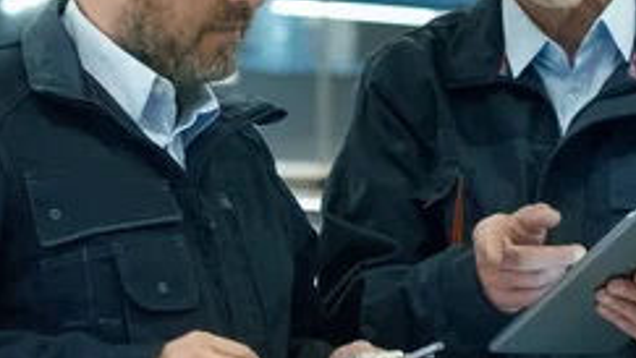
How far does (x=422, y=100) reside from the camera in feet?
6.90

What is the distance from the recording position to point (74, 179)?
5.50 ft

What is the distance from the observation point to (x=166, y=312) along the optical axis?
5.50 feet

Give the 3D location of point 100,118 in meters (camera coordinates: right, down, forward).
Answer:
(-0.19, -0.05, 1.72)

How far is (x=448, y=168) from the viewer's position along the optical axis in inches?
80.8

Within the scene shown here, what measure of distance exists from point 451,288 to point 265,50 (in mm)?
7670

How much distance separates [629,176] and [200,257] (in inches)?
19.4

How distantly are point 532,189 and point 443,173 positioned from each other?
10 centimetres

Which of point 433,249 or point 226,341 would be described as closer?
point 226,341

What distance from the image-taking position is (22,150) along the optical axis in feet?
5.49

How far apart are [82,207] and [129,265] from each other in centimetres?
6

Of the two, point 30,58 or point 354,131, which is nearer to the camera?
point 30,58

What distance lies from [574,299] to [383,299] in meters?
0.30

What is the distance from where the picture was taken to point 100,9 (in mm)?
1773

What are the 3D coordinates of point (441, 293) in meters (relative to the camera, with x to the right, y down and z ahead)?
(0.12, 0.11, 1.90)

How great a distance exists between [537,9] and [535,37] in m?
0.03

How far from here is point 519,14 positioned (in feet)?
6.90

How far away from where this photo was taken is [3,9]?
10.1 metres

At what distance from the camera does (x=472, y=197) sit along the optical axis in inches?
80.2

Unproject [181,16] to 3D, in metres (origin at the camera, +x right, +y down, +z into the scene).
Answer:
(-0.12, -0.14, 1.75)

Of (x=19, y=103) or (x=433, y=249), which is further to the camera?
(x=433, y=249)
